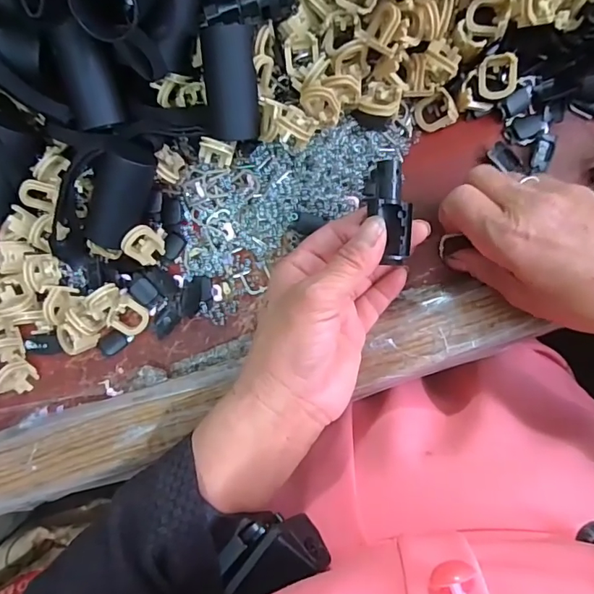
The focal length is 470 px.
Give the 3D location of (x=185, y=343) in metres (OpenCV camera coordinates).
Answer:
(-0.074, 0.031, 0.310)

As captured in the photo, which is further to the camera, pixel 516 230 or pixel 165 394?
pixel 165 394

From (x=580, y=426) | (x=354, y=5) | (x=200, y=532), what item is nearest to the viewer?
(x=200, y=532)

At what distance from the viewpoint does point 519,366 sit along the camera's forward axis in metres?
0.354

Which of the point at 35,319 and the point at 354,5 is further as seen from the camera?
the point at 35,319

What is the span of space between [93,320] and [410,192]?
223mm

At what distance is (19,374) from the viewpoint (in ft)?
1.024

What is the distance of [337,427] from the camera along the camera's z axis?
0.307 m

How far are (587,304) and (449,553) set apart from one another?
0.446 ft

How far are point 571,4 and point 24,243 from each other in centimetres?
37.1

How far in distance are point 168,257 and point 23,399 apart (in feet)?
0.446

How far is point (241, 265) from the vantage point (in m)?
0.309

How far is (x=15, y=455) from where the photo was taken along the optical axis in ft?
0.972

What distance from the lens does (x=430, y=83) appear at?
29.3cm

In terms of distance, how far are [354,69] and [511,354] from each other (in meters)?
0.240

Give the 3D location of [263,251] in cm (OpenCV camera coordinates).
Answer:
(-2.2, -3.0, 30.9)

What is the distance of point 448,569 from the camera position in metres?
0.146

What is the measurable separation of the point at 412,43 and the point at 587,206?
13.9cm

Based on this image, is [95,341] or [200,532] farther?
[95,341]

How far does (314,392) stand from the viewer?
8.86 inches

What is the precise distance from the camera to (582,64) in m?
0.287

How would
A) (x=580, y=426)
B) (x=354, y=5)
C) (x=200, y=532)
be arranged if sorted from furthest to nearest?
(x=580, y=426)
(x=354, y=5)
(x=200, y=532)

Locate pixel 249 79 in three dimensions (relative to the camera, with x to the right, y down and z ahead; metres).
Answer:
(-0.028, -0.127, 0.275)
